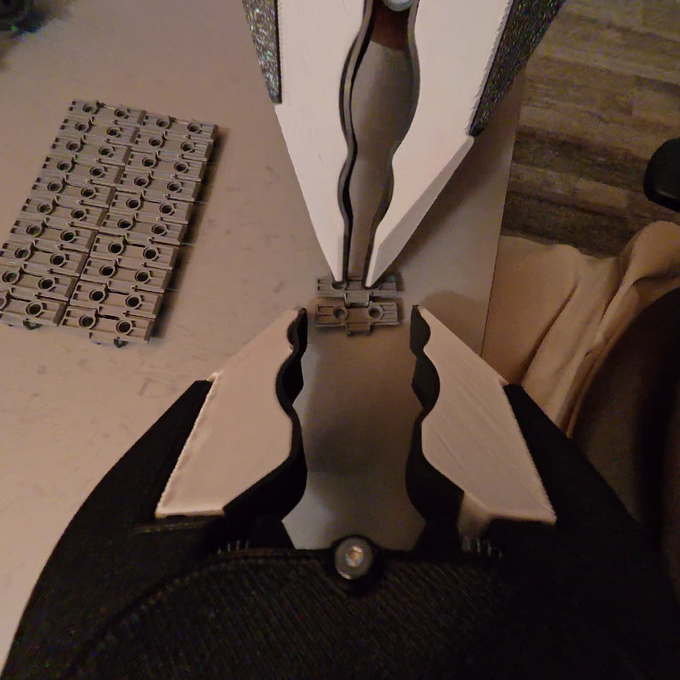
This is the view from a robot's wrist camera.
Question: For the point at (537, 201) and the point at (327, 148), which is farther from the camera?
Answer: The point at (537, 201) is further.

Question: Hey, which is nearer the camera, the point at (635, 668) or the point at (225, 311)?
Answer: Should be the point at (635, 668).

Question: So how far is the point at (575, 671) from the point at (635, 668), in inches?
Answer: Somewhere around 0.3 inches.

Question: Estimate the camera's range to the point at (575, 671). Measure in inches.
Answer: It's roughly 1.5 inches from the lens.

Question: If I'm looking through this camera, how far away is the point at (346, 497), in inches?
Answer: Its depth is about 5.4 inches.

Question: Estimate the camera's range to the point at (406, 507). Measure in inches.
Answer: Somewhere near 5.4 inches.

